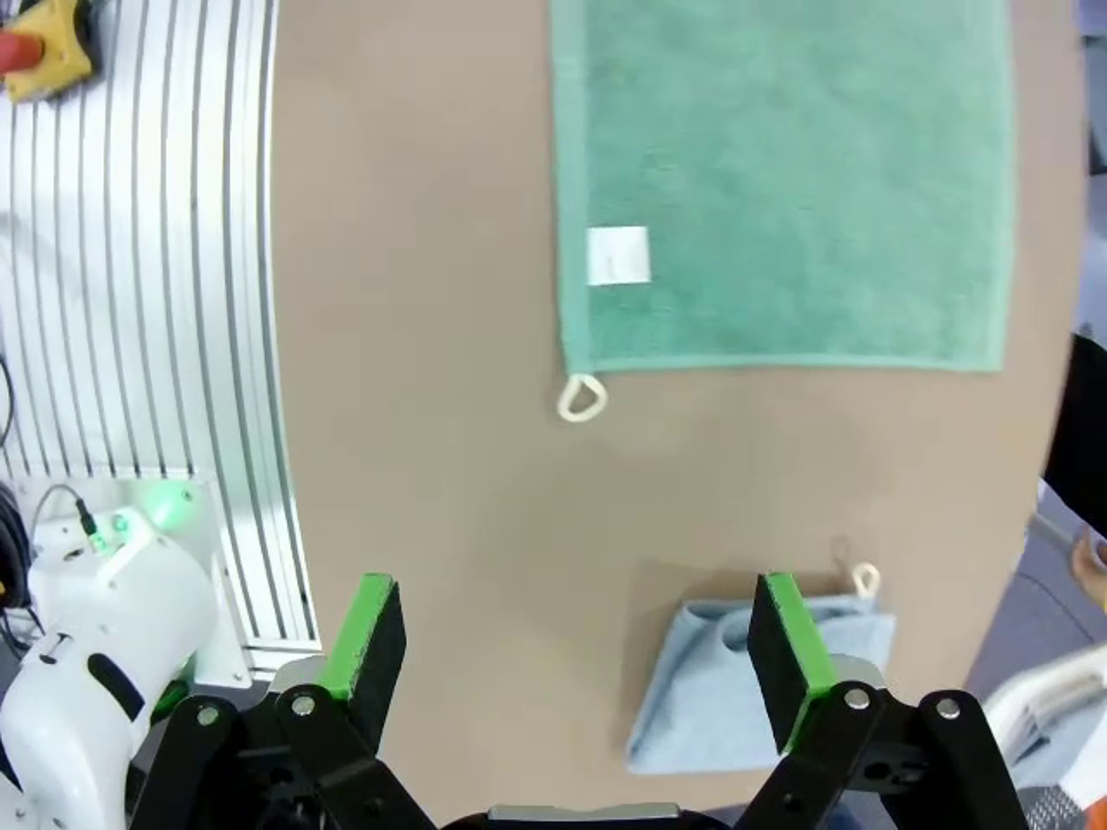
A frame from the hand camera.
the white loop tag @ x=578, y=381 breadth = 1.0 inches
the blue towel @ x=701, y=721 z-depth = 16.7 inches
